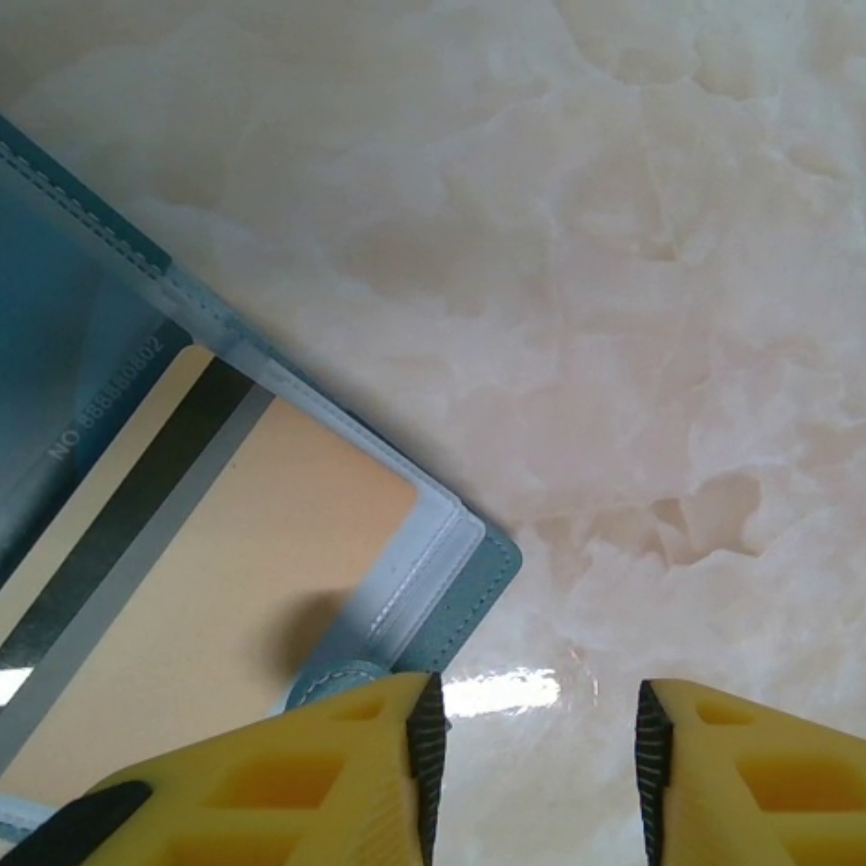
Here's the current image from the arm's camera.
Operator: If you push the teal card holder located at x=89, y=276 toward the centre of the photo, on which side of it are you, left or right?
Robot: left
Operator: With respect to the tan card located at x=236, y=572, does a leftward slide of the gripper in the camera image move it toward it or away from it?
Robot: toward it
